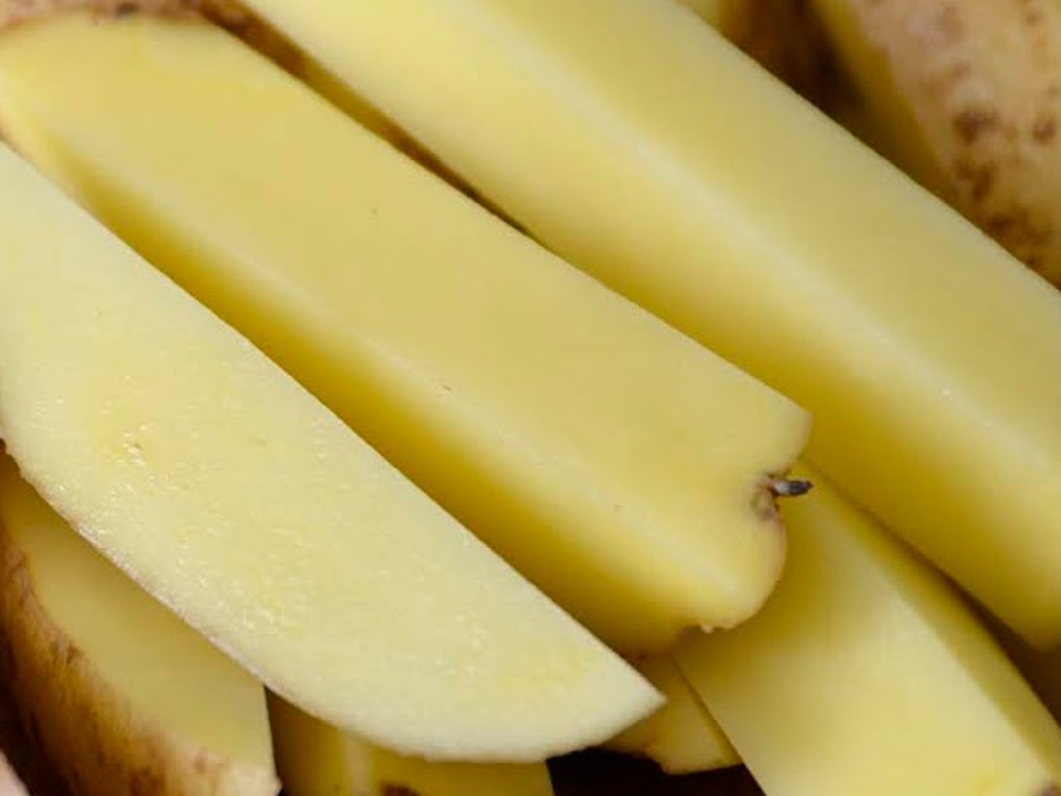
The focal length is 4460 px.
Q1. Jaw opening for the pale yellow potato flesh at pixel <415, 317>?
[A] 20 mm [B] 5 mm [C] 10 mm [D] 2 mm
A1. A

Q2. how long is the pale yellow potato flesh at pixel <415, 317> actually, not in the image
[A] 35 mm [B] 74 mm [C] 318 mm [D] 153 mm
A2. B

